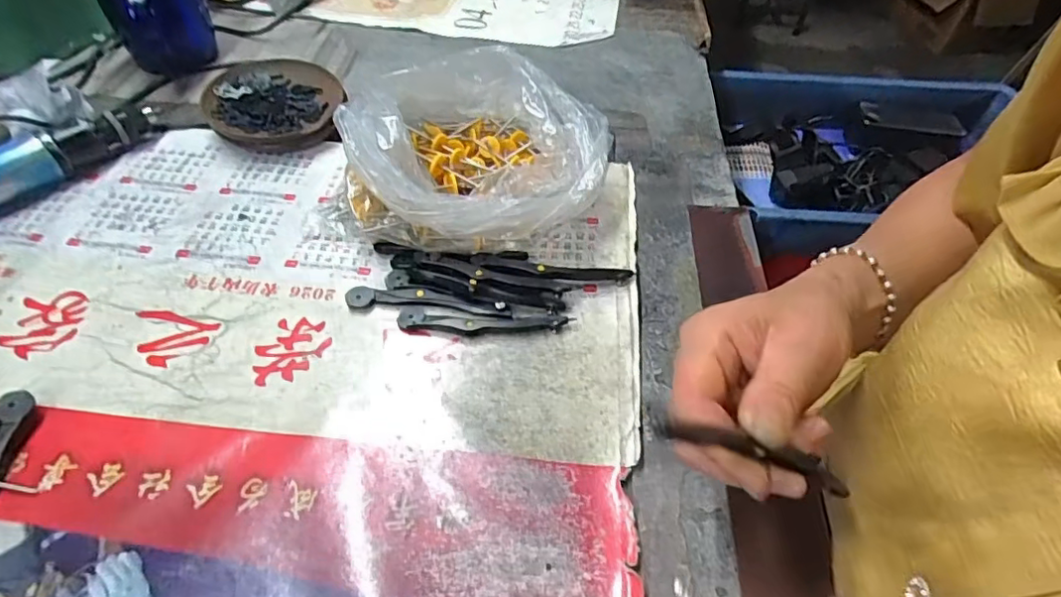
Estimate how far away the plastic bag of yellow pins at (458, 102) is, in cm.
44.0
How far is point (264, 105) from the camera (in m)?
0.51
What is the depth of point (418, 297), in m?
0.40
